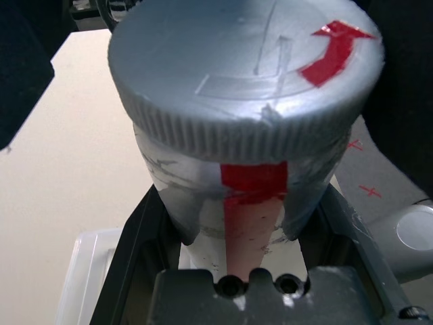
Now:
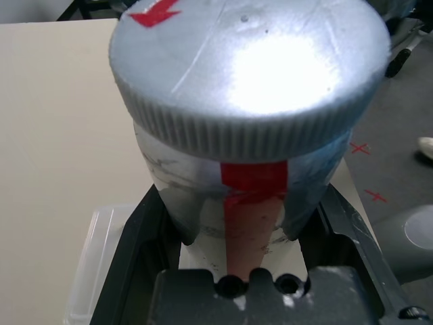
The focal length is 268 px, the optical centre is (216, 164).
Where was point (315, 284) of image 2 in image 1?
on the gripper
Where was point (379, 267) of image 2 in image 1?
on the gripper
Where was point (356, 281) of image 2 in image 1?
on the gripper
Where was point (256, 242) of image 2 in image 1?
on the gripper
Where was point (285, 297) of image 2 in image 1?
on the gripper
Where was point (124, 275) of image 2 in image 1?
on the gripper
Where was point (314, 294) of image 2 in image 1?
on the gripper
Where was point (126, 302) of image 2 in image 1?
on the gripper
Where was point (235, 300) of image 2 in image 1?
on the gripper
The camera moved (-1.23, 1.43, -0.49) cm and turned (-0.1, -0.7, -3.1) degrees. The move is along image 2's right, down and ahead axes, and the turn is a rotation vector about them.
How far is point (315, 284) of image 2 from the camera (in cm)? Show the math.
Same point in image 1: it moves with the camera, so can't triangulate
Depth by eye ≈ 6.1 cm
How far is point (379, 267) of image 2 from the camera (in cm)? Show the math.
Same point in image 1: it moves with the camera, so can't triangulate
Depth by eye ≈ 6.8 cm
